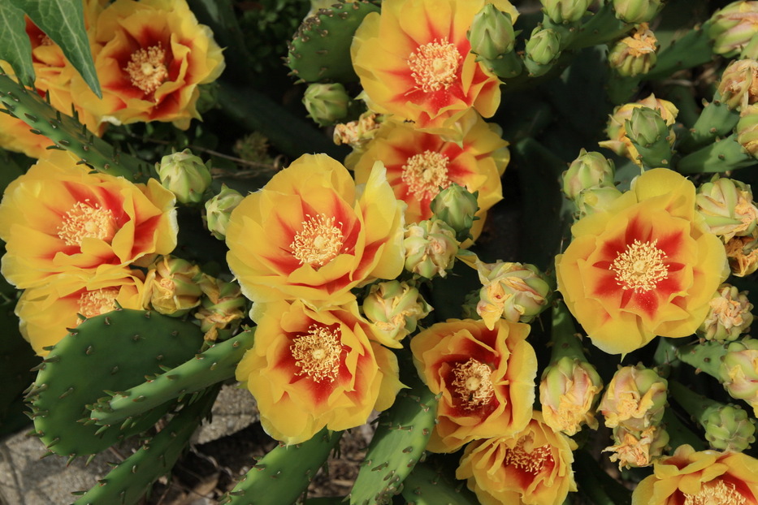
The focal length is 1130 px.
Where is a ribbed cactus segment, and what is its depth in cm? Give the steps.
Position in the image: (103, 371)
Opposite edges: (38, 433), (171, 317)
Span in the image = √((171 − 38)² + (433 − 317)²) = 176 px
True span ≈ 8.1 cm
Distance = focal length × true span / span in the image = 1130 × 8.1 / 176 = 52.0 cm
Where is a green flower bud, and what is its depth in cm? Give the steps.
Position in the image: (395, 311)
Opposite edges: (391, 281), (398, 348)
Span in the image = √((398 − 391)² + (348 − 281)²) = 67 px
True span ≈ 3.0 cm
Distance = focal length × true span / span in the image = 1130 × 3.0 / 67 = 50.6 cm
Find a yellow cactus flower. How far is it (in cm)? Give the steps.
Position in the image: (642, 265)
Opposite edges: (593, 342), (694, 186)
Span in the image = √((694 − 593)² + (342 − 186)²) = 186 px
True span ≈ 8.3 cm
Distance = focal length × true span / span in the image = 1130 × 8.3 / 186 = 50.4 cm
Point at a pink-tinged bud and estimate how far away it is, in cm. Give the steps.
Position in the image: (569, 394)
Opposite edges: (567, 434), (571, 358)
Span in the image = √((571 − 567)² + (434 − 358)²) = 76 px
True span ≈ 3.4 cm
Distance = focal length × true span / span in the image = 1130 × 3.4 / 76 = 50.6 cm
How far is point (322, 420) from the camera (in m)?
0.513
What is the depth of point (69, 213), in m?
0.551
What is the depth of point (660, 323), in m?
0.500
